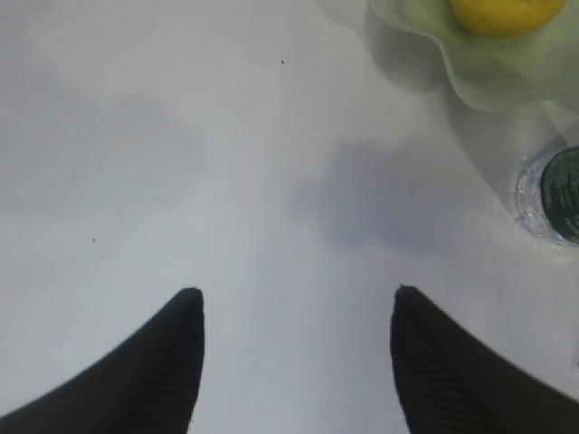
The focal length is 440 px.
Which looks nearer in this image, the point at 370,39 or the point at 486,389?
the point at 486,389

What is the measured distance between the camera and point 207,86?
26.2 cm

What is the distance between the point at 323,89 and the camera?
0.880 ft

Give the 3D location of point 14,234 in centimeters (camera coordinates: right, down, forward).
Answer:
(-14.9, 1.8, 24.3)

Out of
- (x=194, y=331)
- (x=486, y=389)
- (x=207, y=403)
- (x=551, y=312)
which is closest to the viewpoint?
(x=486, y=389)

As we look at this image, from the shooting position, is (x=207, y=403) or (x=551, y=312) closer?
(x=207, y=403)

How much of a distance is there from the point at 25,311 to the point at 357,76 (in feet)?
0.750

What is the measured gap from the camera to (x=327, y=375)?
0.249 m

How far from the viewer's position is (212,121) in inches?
10.24

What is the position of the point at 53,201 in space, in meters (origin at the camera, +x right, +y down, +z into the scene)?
(-0.130, -0.001, 0.247)

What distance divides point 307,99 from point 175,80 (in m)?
0.078

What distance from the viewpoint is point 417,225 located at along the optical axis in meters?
0.263

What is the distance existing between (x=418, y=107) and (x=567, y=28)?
4.25 inches

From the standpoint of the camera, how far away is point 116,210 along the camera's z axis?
249mm

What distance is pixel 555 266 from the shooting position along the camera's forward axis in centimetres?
26.8

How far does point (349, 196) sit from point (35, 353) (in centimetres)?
19.0

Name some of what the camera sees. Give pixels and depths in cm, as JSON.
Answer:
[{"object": "bottle", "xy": [557, 195], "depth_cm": 23.1}, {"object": "pear", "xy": [507, 14], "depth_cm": 23.7}, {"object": "plate", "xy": [488, 77], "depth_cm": 27.4}]

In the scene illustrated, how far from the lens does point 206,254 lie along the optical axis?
25.1 cm
